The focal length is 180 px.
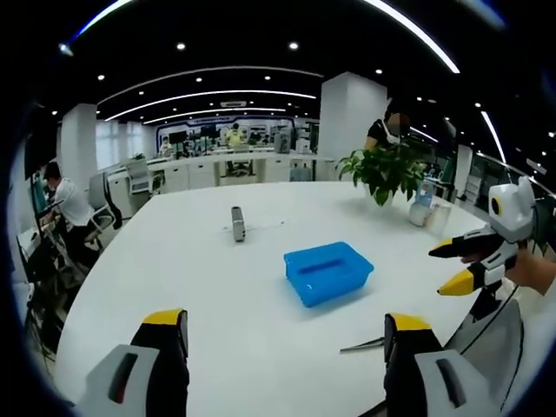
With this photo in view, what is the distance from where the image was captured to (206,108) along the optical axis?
14.825 feet

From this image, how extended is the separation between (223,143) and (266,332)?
5.442 m

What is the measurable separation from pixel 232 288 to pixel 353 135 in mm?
3136

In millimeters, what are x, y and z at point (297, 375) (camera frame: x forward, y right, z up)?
(203, 13, -225)

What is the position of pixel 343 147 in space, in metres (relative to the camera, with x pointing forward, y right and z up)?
(2.904, 0.961, 1.347)

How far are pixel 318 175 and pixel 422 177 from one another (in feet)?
10.890

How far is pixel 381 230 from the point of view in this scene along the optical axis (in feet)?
2.057

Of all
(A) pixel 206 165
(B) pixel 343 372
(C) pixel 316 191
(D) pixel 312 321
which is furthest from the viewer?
(A) pixel 206 165

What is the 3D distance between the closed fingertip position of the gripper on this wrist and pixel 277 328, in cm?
20.9

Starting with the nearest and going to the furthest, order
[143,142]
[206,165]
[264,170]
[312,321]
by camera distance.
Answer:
[312,321] → [206,165] → [264,170] → [143,142]

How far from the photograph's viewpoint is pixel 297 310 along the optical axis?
32.1 cm

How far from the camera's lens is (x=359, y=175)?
73.7 cm

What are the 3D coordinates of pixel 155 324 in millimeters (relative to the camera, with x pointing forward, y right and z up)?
(68, -72, -54)

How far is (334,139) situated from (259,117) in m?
3.142

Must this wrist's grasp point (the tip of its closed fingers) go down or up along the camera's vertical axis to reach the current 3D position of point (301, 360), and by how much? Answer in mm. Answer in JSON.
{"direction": "down", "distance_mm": 154}

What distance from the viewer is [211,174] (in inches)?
99.54

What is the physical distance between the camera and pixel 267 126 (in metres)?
5.134

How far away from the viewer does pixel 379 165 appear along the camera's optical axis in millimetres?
643

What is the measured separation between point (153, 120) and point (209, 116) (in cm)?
208.3

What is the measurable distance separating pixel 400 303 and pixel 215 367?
1.257ft

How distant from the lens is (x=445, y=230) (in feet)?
2.128

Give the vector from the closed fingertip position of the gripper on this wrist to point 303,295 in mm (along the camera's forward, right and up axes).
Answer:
(207, 24, -75)

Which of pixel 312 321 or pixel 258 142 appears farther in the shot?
pixel 258 142

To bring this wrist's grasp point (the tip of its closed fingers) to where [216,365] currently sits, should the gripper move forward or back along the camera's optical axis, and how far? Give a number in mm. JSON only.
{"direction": "forward", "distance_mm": 89}

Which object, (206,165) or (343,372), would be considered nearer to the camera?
(343,372)

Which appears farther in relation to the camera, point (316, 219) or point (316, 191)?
point (316, 191)

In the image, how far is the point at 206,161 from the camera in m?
2.427
